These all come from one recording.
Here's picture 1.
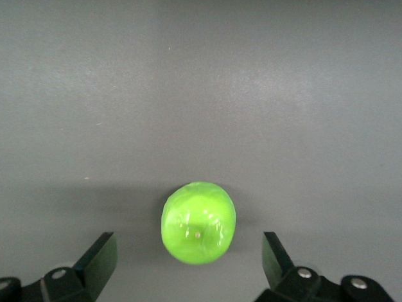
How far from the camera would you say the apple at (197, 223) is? 0.21 metres, roughly.
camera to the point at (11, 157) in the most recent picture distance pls Estimated at 0.28 metres.
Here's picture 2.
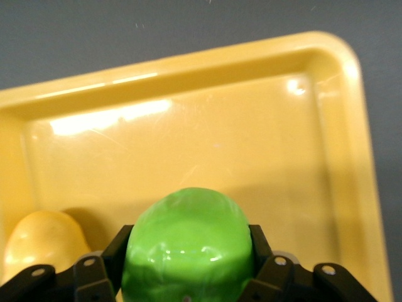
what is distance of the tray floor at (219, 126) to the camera Estimated at 0.23 metres.
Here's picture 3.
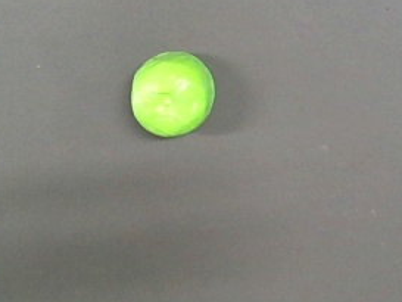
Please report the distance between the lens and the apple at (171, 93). Estimated at 0.49 metres.
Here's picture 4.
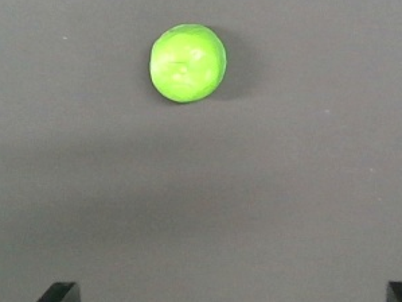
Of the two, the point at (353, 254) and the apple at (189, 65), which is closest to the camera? The apple at (189, 65) is in front.
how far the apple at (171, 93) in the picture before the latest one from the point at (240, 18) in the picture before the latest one Just about 0.11 metres.
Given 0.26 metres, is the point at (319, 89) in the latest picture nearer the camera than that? nope
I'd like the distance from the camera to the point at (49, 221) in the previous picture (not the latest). Approximately 0.61 metres.
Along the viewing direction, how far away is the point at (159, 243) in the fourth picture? I'd say 0.63 metres.
